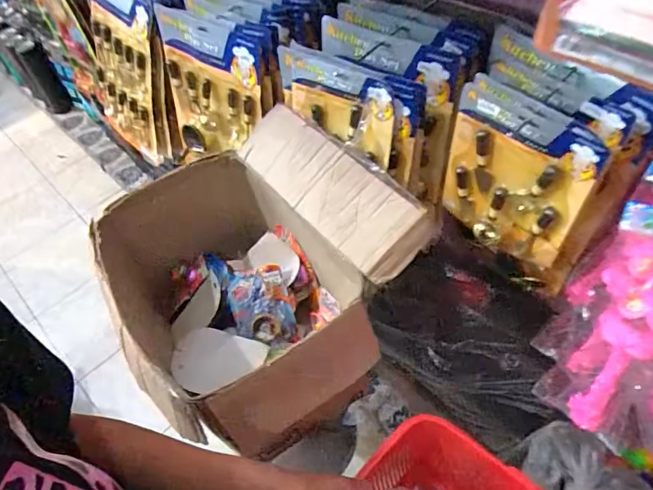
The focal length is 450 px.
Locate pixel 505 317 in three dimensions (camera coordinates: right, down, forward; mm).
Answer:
(435, 175, 1095)

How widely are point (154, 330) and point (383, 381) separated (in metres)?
0.806

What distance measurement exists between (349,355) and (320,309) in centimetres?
28.2

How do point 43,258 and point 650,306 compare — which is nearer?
point 650,306

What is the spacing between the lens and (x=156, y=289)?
3.324 feet

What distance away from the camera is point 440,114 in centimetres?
80.4

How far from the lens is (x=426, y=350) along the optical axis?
3.826 feet

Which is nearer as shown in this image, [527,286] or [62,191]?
[527,286]

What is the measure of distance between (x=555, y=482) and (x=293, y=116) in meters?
0.832

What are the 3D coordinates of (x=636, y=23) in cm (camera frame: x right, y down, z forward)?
(22.1, -15.8, 32.2)

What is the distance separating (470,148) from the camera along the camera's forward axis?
2.408 ft

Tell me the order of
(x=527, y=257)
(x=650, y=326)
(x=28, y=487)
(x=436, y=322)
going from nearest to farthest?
(x=28, y=487) → (x=650, y=326) → (x=527, y=257) → (x=436, y=322)

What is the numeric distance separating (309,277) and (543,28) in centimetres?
66.5

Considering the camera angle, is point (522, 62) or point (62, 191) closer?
point (522, 62)

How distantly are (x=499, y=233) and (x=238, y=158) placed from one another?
50.9 centimetres

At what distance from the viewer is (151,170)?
2.229 metres

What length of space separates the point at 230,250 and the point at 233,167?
0.982 feet

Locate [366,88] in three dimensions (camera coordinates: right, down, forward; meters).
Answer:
(0.066, -0.259, 0.744)

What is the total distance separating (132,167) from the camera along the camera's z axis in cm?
229.3

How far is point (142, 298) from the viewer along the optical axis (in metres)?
1.007

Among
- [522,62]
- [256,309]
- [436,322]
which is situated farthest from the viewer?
[436,322]

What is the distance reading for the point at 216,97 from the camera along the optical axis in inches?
38.52

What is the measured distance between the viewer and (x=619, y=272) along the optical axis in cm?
61.8
